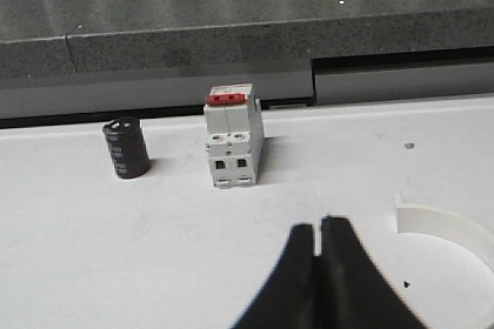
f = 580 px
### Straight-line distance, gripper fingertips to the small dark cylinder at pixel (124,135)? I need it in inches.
About 15.7 inches.

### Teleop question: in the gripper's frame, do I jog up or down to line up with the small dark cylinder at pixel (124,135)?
Down.

